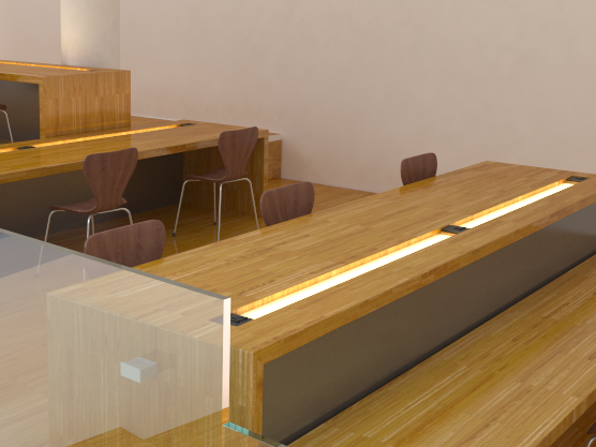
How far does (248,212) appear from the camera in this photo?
656cm

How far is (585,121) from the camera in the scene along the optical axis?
6.46 meters

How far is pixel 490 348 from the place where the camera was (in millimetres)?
3383

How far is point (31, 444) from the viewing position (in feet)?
9.51

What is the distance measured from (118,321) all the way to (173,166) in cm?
428

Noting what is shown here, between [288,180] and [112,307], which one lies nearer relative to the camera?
[112,307]

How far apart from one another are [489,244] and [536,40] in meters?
3.37

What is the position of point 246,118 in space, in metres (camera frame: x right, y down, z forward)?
(-0.44, -0.90, 8.06)

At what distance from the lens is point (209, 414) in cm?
237

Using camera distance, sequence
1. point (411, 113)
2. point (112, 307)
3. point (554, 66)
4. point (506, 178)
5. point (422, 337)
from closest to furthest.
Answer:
point (112, 307) < point (422, 337) < point (506, 178) < point (554, 66) < point (411, 113)

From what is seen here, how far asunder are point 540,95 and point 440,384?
3.99 meters

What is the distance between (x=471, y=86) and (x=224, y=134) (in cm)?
214

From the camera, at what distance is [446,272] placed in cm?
330

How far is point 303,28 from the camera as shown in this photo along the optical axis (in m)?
7.57

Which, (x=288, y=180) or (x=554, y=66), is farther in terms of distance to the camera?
(x=288, y=180)

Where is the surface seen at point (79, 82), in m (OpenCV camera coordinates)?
(-1.39, -0.90, 5.95)

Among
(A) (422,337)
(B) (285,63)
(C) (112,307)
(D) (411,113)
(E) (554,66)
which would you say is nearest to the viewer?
(C) (112,307)

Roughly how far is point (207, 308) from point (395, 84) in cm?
514

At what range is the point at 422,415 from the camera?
9.28ft

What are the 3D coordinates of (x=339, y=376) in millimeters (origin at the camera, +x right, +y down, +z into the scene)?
(119, 446, 2816)

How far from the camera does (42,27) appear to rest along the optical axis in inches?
366

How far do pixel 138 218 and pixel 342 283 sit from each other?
360 cm
